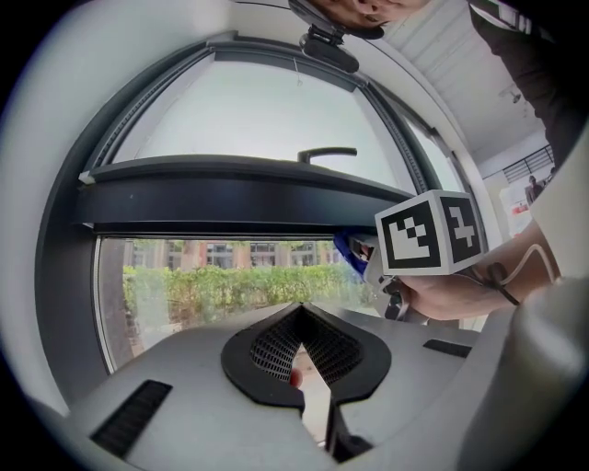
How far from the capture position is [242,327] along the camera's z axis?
0.213 ft

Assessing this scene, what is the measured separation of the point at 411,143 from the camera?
0.386 metres

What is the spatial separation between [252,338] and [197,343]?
0.088ft

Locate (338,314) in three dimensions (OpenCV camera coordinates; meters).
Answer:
(0.026, 0.053, 0.082)

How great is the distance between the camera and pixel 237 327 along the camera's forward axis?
6.4 centimetres

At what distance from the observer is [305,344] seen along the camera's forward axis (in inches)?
3.73

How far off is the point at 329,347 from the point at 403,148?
63.1cm

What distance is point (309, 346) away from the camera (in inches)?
3.49

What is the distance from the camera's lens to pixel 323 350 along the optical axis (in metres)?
0.074

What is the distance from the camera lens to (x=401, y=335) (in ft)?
0.167

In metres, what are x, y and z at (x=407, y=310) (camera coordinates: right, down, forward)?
(0.136, 0.097, 0.134)

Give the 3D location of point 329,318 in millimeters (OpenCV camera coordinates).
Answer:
(19, 53, 76)

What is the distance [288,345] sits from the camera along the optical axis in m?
0.083

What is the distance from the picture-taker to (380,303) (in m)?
0.154
